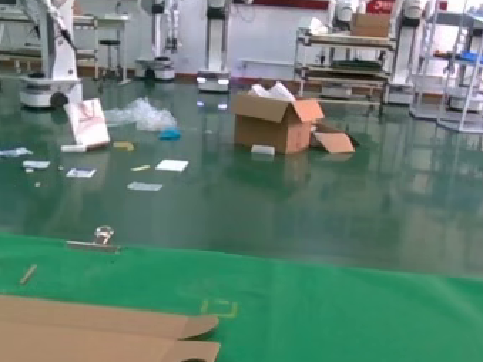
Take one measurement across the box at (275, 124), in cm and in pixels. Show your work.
Physical size ≈ 55.8 cm
Edge pixels: (236, 121), (309, 127)
Apparent size = sqrt((309 - 236)^2 + (127 - 121)^2) = 73 px
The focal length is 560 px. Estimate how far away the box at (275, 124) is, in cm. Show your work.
Distance = focal length * physical size / apparent size = 560 * 55.8 / 73 = 428.1 cm
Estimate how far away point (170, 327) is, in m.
0.592
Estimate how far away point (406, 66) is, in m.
5.315
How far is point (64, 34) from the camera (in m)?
4.936
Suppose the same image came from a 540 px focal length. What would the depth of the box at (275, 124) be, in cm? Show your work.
Distance = focal length * physical size / apparent size = 540 * 55.8 / 73 = 412.8 cm
